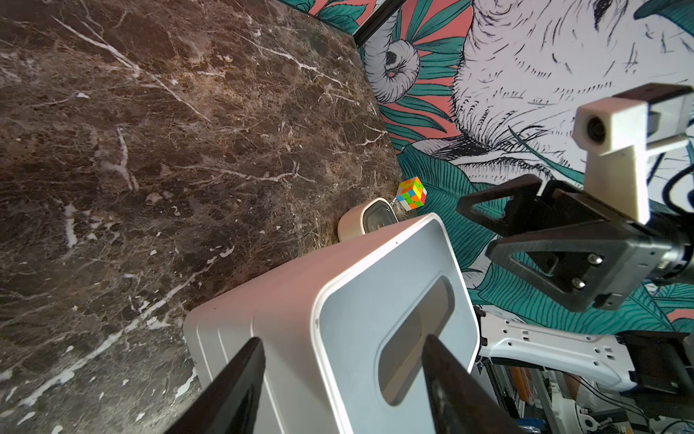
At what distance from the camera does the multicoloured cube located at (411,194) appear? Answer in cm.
63.8
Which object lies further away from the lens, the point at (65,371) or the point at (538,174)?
point at (538,174)
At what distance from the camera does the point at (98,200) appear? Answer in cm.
24.8
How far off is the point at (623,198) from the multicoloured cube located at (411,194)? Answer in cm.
47.0
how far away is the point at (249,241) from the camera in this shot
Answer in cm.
34.6
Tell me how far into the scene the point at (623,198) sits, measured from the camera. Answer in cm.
16.9
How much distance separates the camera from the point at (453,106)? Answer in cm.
67.3
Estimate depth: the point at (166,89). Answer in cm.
32.3
